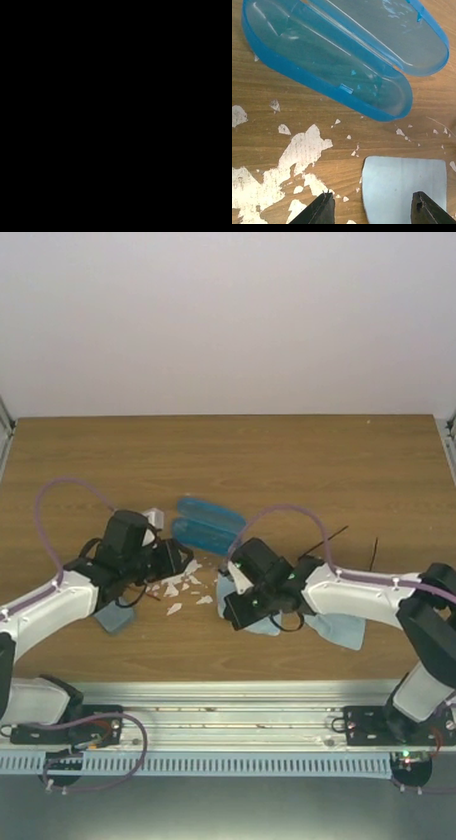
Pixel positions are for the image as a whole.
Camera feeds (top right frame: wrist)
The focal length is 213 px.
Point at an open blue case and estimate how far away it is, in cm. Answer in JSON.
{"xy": [346, 52], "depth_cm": 20.3}
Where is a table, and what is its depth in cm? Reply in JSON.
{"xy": [453, 74], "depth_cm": 32.4}
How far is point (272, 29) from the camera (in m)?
0.162
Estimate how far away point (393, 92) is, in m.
0.232
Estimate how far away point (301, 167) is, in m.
0.167
